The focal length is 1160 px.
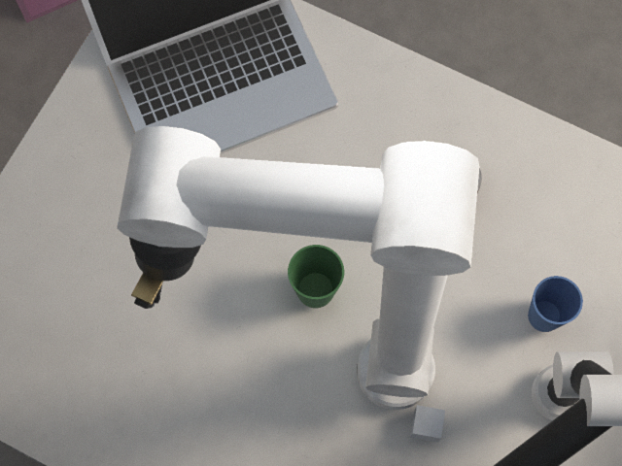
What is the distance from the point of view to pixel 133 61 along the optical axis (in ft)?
5.879

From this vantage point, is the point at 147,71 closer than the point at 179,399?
No

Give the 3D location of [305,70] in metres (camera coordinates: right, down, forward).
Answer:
(-0.008, -0.250, 1.789)

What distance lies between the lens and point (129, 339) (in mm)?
1674

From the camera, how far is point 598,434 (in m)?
1.354

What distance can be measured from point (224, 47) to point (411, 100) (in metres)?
0.301

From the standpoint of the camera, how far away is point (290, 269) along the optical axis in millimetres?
1604

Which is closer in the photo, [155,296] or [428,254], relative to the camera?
[428,254]

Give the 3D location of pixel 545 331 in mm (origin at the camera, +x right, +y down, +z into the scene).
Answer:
(336, 141, 1670)

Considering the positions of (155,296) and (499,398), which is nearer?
(155,296)

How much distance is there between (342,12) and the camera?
9.457ft

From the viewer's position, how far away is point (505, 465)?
1404mm

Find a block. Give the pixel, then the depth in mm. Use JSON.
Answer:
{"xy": [428, 423], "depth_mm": 1599}

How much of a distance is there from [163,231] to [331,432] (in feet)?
2.144

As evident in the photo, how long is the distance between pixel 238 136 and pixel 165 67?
16.1cm

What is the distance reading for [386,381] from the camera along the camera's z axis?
151.7 centimetres

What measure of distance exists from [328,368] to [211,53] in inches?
20.47

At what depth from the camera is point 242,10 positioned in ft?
5.933
